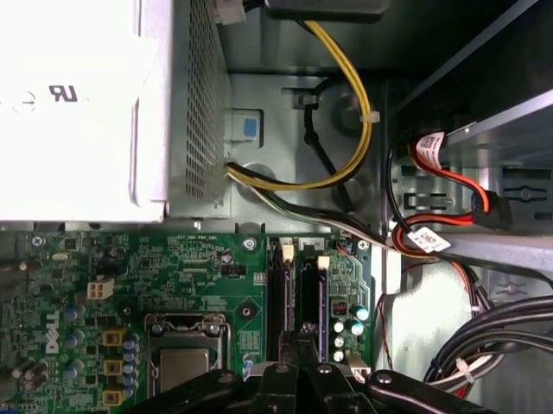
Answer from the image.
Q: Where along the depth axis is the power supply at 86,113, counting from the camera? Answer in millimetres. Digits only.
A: 77
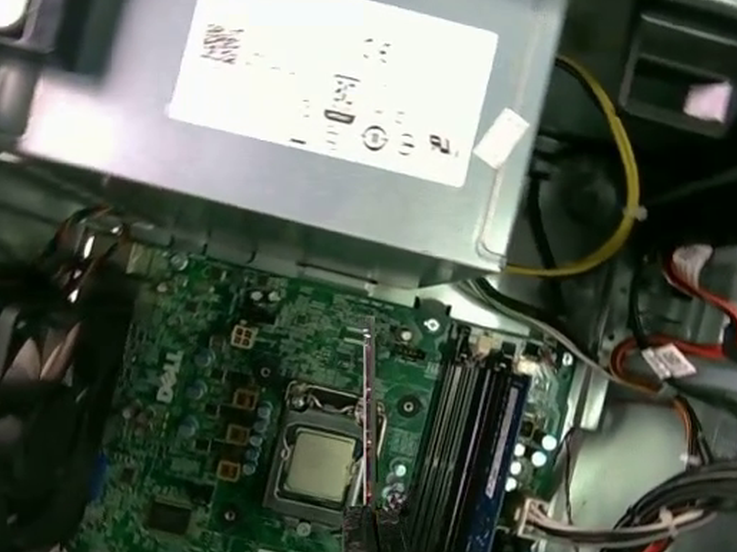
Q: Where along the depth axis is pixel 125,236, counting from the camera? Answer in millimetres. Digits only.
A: 244
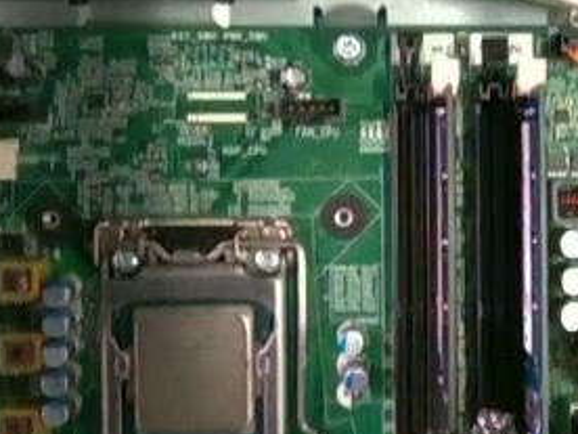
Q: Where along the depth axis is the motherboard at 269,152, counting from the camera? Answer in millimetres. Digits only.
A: 219
